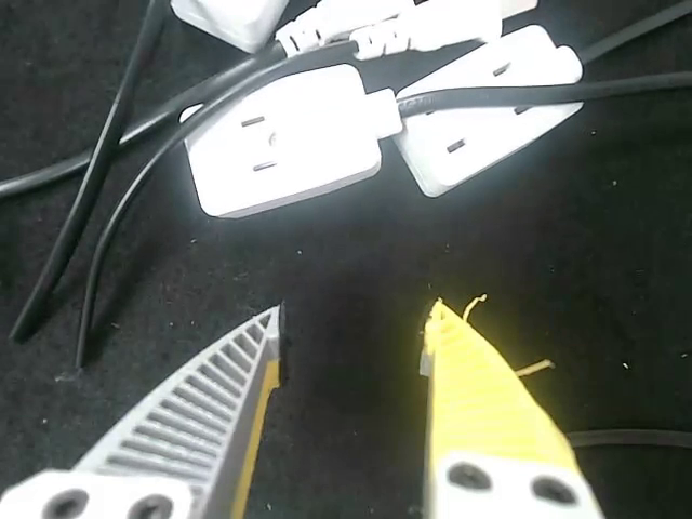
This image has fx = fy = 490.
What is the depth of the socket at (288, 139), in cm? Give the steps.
True span ≈ 5.5 cm
Endpoints: (190, 167), (389, 111)
Span in pixels = sqrt((389 - 190)^2 + (167 - 111)^2) = 207 px
Depth = focal length * true span / span in pixels = 490 * 5.5 / 207 = 13.0 cm
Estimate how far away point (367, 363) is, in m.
0.151
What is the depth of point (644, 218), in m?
0.157
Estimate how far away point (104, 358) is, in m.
0.149
